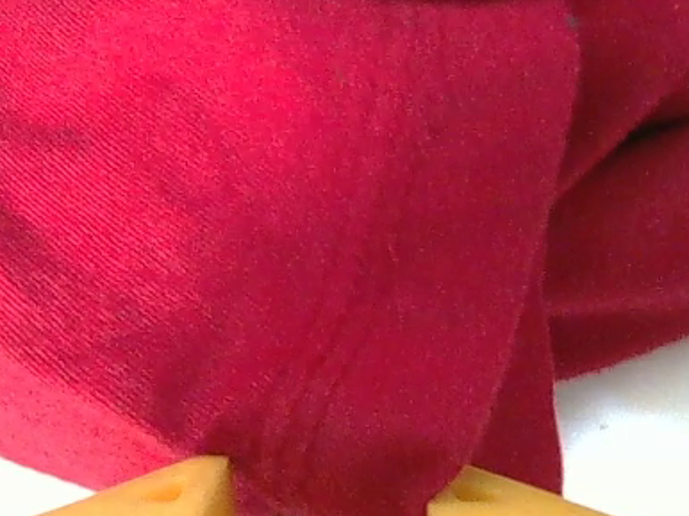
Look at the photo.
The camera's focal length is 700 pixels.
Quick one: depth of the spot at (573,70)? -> 0.090 m
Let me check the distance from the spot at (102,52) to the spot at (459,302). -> 0.057 m
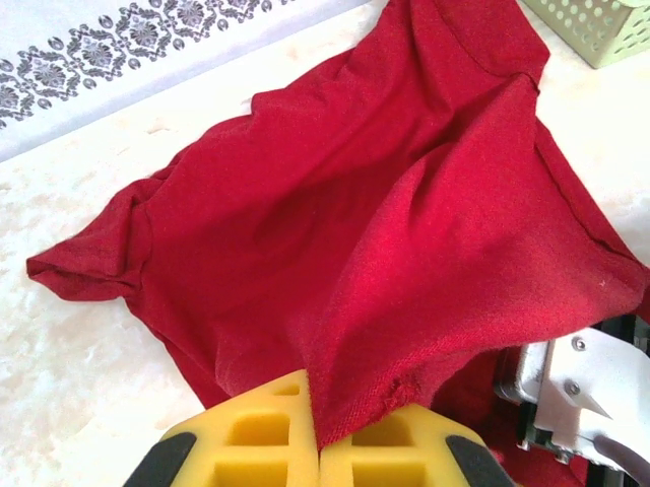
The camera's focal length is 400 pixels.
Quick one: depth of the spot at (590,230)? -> 0.334 m
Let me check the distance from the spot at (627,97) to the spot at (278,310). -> 0.415 m
